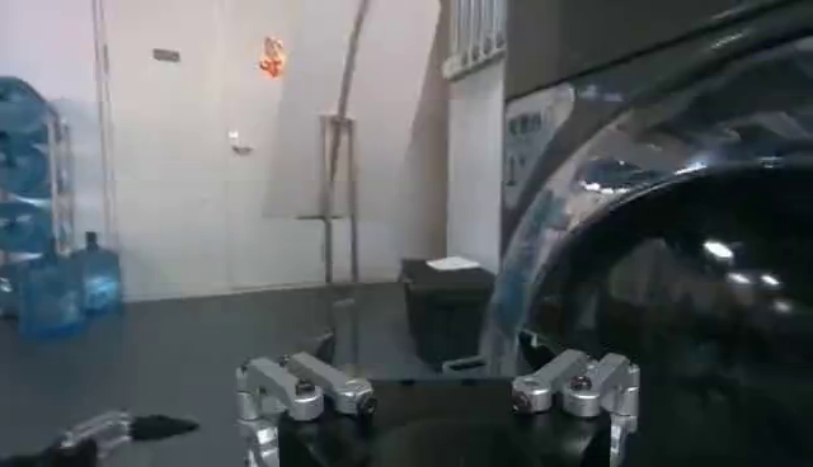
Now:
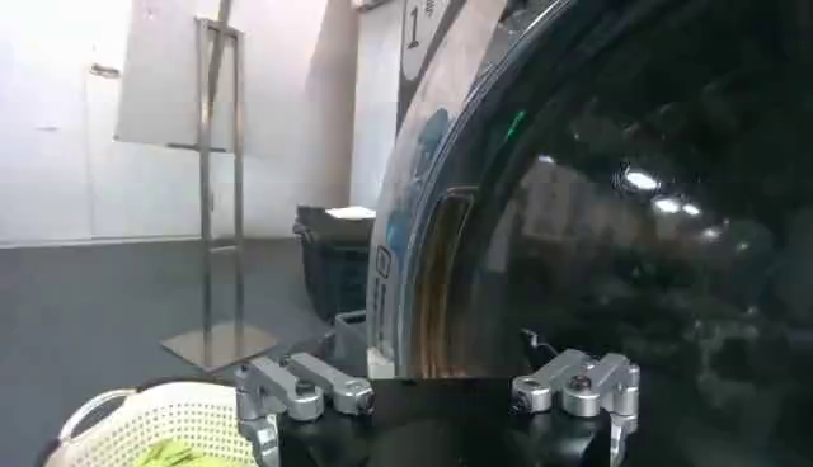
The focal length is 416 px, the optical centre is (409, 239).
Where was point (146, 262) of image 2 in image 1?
[273, 310]
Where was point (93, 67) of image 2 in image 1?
[233, 148]
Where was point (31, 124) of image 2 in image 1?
[190, 200]
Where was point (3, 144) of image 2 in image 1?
[172, 217]
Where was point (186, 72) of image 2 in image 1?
[313, 160]
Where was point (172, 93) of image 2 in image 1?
[303, 177]
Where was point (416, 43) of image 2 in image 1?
[512, 185]
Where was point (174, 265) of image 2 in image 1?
[295, 313]
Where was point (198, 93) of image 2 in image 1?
[323, 176]
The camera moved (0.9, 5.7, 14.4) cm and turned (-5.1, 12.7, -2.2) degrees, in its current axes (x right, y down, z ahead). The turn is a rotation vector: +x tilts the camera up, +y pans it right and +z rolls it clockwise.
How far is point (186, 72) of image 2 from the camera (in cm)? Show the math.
Match in image 1: (313, 160)
Lens distortion: small
With the camera's turn undone = (313, 160) rotated by (5.1, -12.7, 2.2) degrees = (210, 107)
Parallax in y = 107 - 72 = 35 px
Pixels from centre = 107 - 239 = -132 px
Depth = (focal length * move down - pixels from centre * move ahead) / parallax = (416 * 5.7 - (-132) * 14.4) / 35 = (2371.2 - (-1900.8)) / 35 = 4272 / 35 = 122.1 cm
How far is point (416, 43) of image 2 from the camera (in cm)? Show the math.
Match in image 1: (512, 185)
Lens distortion: small
With the camera's turn undone = (512, 185) rotated by (5.1, -12.7, 2.2) degrees = (421, 151)
Parallax in y = 151 - 43 = 108 px
Pixels from centre = 151 - 239 = -88 px
Depth = (focal length * move down - pixels from centre * move ahead) / parallax = (416 * 5.7 - (-88) * 14.4) / 108 = (2371.2 - (-1267.2)) / 108 = 3638.4 / 108 = 33.7 cm
